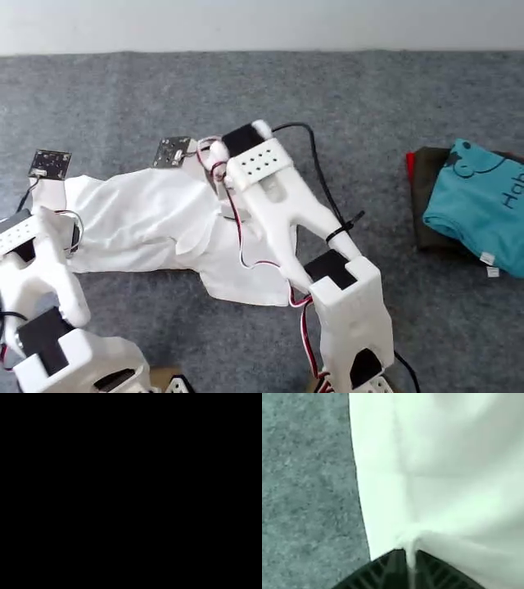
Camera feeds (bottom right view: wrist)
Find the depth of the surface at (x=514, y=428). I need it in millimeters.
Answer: 124 millimeters
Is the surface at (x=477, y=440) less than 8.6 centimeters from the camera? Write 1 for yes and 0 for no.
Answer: 0
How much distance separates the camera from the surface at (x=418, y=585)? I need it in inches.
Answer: 4.7 inches
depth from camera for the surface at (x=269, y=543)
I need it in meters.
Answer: 0.161 meters
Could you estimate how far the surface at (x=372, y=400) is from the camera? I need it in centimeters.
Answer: 13.6 centimeters
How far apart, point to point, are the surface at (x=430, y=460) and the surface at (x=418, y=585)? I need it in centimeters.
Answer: 4.2 centimeters
